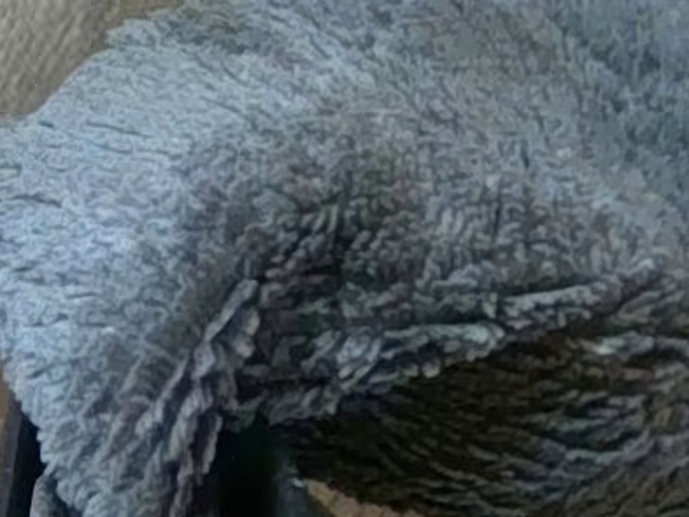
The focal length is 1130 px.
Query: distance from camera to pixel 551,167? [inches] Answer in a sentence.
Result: Pixel 551,167 has a depth from the camera of 5.1 in.
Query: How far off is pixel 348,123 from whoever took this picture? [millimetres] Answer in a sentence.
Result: The depth of pixel 348,123 is 113 mm.
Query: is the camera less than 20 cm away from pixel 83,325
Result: Yep
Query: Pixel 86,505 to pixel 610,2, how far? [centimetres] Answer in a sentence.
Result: The distance from pixel 86,505 to pixel 610,2 is 9.0 cm.
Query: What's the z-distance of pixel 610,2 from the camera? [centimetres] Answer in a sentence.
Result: Seen from the camera, pixel 610,2 lies at a depth of 15.0 cm.
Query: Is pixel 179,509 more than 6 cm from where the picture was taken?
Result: Yep
